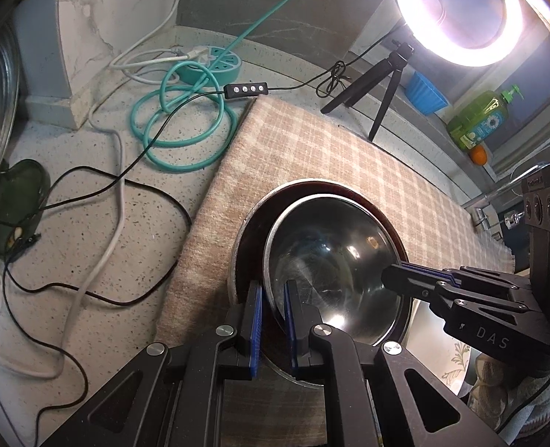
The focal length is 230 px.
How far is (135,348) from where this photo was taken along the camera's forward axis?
5.94 inches

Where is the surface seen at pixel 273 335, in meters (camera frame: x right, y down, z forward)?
(-0.001, 0.060, 0.111)

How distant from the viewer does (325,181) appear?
161 millimetres

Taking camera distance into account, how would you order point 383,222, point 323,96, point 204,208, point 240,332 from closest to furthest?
point 240,332
point 383,222
point 204,208
point 323,96

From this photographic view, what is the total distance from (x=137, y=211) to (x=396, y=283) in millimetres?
241

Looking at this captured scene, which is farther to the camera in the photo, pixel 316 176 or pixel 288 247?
pixel 316 176

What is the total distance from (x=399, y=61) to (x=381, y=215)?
0.943ft

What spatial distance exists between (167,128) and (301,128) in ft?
0.586

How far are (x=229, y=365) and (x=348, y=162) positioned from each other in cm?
28.8

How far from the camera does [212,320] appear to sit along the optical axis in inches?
6.39

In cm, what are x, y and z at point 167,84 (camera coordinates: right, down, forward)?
(-15.6, -20.5, 25.7)

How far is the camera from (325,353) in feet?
0.225

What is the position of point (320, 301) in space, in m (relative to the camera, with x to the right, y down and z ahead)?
(0.034, 0.057, 0.157)

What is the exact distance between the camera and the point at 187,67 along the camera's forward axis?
0.272 meters

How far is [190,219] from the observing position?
8.54 inches

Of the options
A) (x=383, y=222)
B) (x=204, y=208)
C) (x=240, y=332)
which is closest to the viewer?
(x=240, y=332)

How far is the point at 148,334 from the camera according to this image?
16.1cm

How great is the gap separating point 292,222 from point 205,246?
0.266ft

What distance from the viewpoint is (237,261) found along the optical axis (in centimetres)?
11.9

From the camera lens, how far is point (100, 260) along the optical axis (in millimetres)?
149

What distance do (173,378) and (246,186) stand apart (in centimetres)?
18.3

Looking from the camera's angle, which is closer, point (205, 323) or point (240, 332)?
point (240, 332)

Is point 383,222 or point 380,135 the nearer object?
point 383,222
